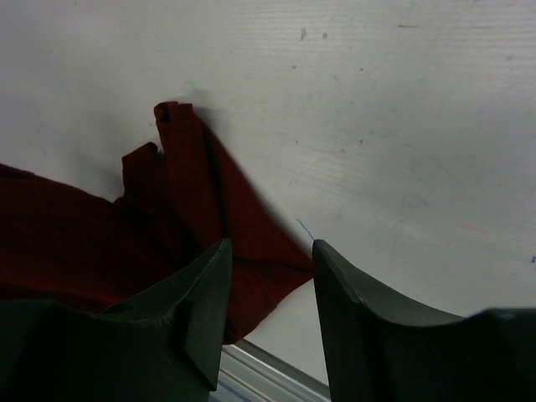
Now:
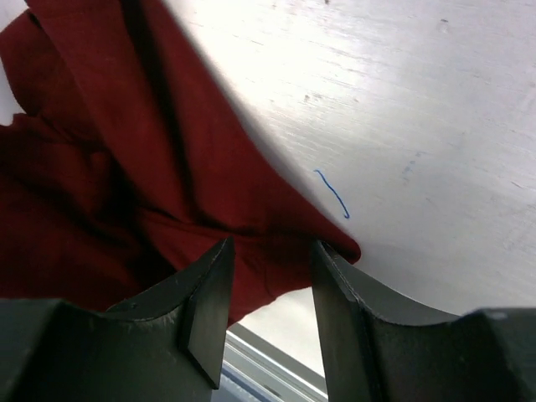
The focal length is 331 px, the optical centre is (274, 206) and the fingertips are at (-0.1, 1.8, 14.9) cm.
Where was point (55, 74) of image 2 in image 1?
[153, 176]
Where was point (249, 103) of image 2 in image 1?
[261, 186]
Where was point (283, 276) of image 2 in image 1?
[279, 290]
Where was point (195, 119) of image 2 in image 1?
[232, 195]
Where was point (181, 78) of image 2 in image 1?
[226, 175]
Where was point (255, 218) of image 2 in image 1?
[263, 253]
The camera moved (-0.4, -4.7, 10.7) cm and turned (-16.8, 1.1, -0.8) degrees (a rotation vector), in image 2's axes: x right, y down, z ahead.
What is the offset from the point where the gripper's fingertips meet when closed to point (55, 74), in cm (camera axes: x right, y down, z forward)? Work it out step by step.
Same point in image 1: (153, 176)
Lens distortion: small
Without the rotation = (153, 176) rotated by (16.8, -1.1, 0.8) degrees = (137, 70)
Disparity in x = 137 − 55 = 82 px
Pixels from centre = 137 − 274 = -137 px
Depth = (focal length × move right − pixels from centre × move ahead) / disparity = (331 × (-0.4) − (-137) × 10.7) / 82 = (-132.4 − (-1465.9)) / 82 = 1333.5 / 82 = 16.3 cm
Right of the camera ≈ -11.0 cm
Down from the camera ≈ -6.6 cm
From the fingertips = (right, down, depth) − fingertips = (-11.0, -6.6, 16.3) − (-0.1, 1.8, 14.9) = (-10.9, -8.4, 1.4) cm
Would closing now pinch that exact spot? no
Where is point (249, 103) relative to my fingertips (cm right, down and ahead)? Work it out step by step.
Same point in image 1: (261, 186)
Lens distortion: small
Without the rotation = (261, 186) rotated by (16.8, -1.1, 0.8) degrees = (255, 84)
Disparity in y = 84 − 103 = -19 px
Pixels from centre = 84 − 206 = -122 px
Depth = (focal length × move down − pixels from centre × move ahead) / disparity = (331 × (-4.7) − (-122) × 10.7) / (-19) = (-1555.7 − (-1305.4)) / (-19) = -250.3 / (-19) = 13.2 cm
Right of the camera = (x − centre x) × depth / focal length = (249 − 274) × 13.2 / 331 = -1.0 cm
Down from the camera = (y − centre y) × depth / focal length = (103 − 206) × 13.2 / 331 = -4.1 cm
From the fingertips = (right, down, depth) − fingertips = (-1.0, -4.1, 13.2) − (-0.1, 1.8, 14.9) = (-0.9, -5.9, -1.7) cm
Would closing now pinch that exact spot? no
